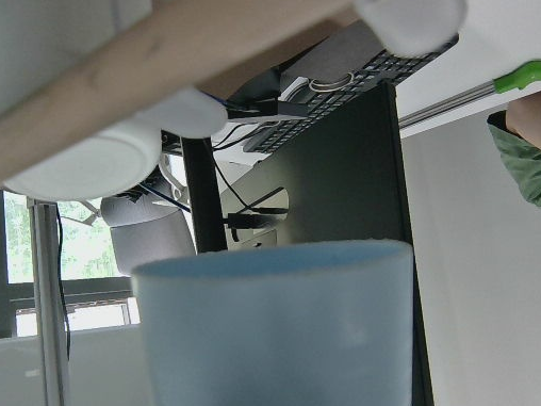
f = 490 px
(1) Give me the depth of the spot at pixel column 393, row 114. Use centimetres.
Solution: 45.5
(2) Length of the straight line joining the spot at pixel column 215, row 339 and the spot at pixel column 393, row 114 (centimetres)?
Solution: 40.5
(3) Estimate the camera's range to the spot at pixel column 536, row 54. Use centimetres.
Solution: 78.5
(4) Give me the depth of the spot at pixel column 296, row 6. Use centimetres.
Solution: 6.8
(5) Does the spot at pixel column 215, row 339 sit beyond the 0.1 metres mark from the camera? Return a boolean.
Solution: False
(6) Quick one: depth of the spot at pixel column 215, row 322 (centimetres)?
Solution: 8.3
